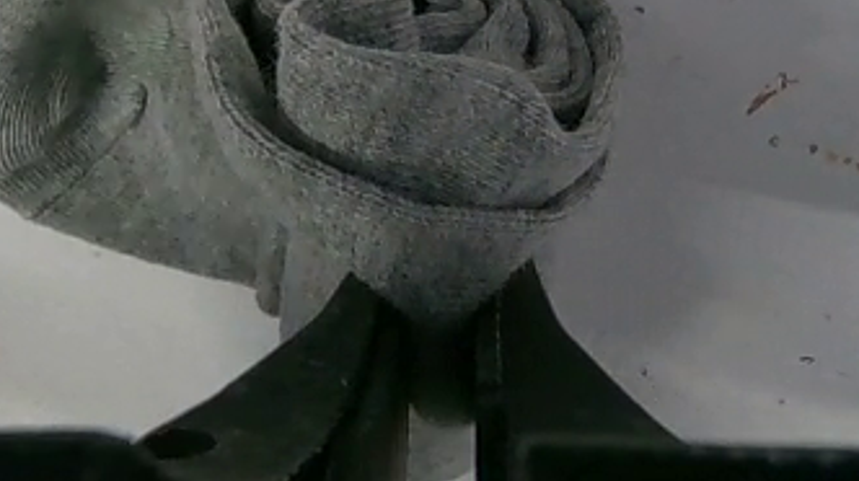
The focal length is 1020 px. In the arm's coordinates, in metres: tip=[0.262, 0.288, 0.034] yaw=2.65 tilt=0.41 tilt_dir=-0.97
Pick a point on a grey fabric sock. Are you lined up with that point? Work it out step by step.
Grey fabric sock: pixel (280, 94)
Spot straight below the gripper: (510, 155)
Error right in the image ≈ -0.016 m
Error up in the image ≈ 0.034 m
Image right, in the arm's axes = (cos(yaw), sin(yaw)) = (cos(2.65), sin(2.65)) = (-0.882, 0.472)
Image up, in the arm's axes = (-sin(yaw), cos(yaw)) = (-0.472, -0.882)
Move = error right · image right + error up · image up = -0.016 · (-0.882, 0.472) + 0.034 · (-0.472, -0.882) = (-0.002, -0.038) m
Goal = tip + move = (0.262, 0.288) + (-0.002, -0.038) = (0.260, 0.250) m
Length of the move = √((-0.002)² + (-0.038)²) = 0.038 m
Lined up (within 0.02 m)? 0.038 ≥ 0.02, so no
